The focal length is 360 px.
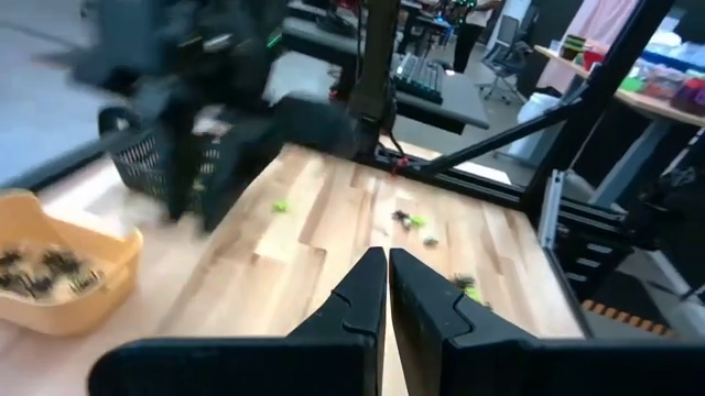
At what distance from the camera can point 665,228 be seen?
2.270 ft

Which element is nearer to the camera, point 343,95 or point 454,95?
point 343,95

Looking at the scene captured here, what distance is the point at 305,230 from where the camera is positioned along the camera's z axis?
50.9 cm

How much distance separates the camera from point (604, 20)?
3.610 meters

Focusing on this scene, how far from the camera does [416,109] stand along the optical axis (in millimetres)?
959

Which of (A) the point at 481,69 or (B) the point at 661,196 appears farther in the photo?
(A) the point at 481,69

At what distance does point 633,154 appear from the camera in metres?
2.096

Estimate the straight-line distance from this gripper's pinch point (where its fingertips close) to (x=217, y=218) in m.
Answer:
0.162

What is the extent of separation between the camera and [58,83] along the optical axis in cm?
239.5

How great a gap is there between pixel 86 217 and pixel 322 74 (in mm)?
3710

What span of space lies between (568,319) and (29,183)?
0.715m

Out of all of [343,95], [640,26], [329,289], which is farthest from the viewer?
[343,95]

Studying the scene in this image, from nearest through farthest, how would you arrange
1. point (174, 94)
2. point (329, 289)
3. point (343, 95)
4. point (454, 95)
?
point (174, 94) → point (329, 289) → point (343, 95) → point (454, 95)

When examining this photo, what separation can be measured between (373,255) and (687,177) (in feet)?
2.614

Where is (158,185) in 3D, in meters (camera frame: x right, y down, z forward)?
(-0.257, -0.021, 0.462)

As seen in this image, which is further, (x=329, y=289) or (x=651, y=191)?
(x=651, y=191)

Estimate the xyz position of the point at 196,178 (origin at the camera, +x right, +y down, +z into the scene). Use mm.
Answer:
(-113, -16, 253)

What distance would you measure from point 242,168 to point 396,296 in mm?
169

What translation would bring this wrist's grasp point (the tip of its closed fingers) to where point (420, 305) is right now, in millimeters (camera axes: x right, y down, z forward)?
(3, 2, -37)

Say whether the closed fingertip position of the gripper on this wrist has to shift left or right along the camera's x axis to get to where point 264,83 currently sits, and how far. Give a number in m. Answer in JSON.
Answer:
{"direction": "left", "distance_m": 0.069}

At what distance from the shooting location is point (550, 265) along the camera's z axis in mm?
591

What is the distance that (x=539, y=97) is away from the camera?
118.46 inches

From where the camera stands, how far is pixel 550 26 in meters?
4.428

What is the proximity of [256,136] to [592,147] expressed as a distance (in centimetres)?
344.8

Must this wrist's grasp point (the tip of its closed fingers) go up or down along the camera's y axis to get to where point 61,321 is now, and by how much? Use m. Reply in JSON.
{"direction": "down", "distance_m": 0.079}

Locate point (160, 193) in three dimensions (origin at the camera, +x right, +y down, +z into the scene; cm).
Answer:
(-26.0, -1.1, 47.2)

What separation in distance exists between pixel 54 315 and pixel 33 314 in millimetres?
14
